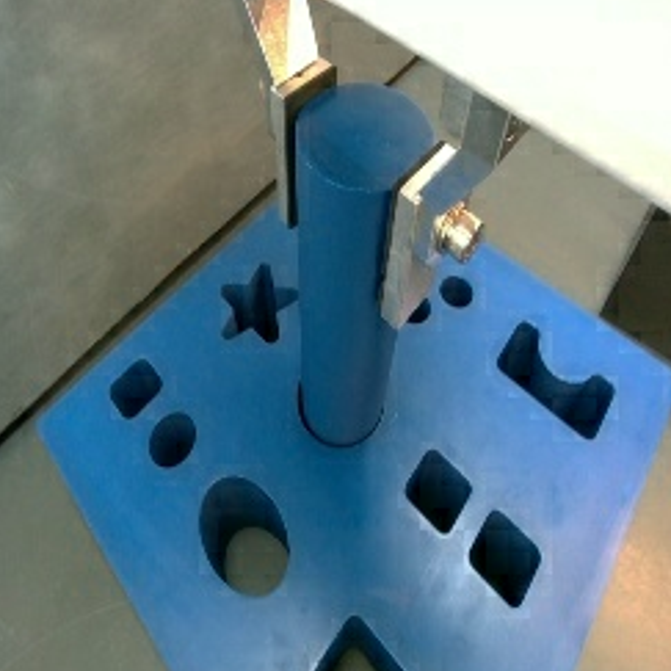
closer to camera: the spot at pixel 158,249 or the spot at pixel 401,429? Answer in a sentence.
For the spot at pixel 158,249 versus the spot at pixel 401,429, closer to the camera is the spot at pixel 401,429.

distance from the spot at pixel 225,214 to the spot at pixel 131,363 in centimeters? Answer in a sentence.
The estimated distance from the spot at pixel 131,363 to the spot at pixel 225,214 is 12.7cm.

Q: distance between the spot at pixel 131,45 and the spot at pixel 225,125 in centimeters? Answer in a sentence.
In the real scene, the spot at pixel 131,45 and the spot at pixel 225,125 are separated by 7.2cm, point to point.

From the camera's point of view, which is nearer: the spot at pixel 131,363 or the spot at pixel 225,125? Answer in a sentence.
Of the spot at pixel 131,363 and the spot at pixel 225,125, the one in front from the camera's view is the spot at pixel 131,363.

